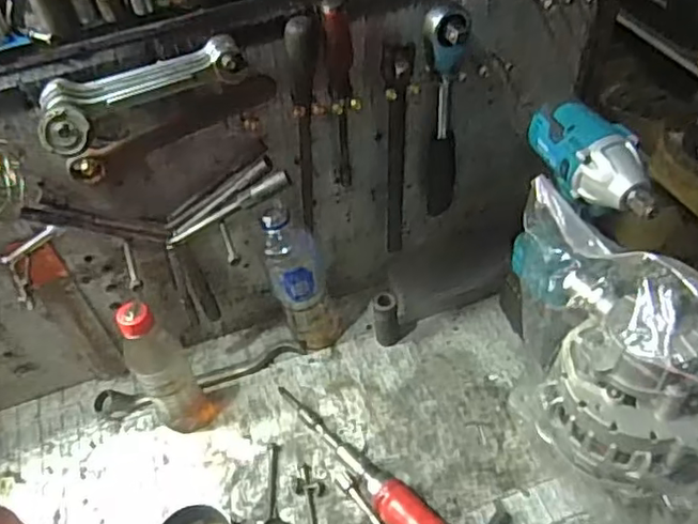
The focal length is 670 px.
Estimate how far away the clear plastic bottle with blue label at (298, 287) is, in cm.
74.2
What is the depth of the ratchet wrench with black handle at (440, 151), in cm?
67.4
